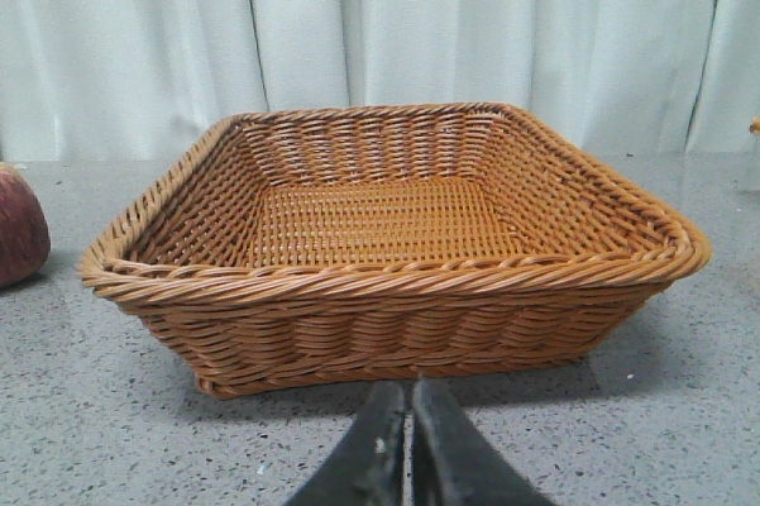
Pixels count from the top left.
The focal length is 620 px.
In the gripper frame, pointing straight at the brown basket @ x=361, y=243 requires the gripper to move down.
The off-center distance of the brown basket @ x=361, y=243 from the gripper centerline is 24mm left.
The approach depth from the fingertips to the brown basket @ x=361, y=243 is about 275mm.
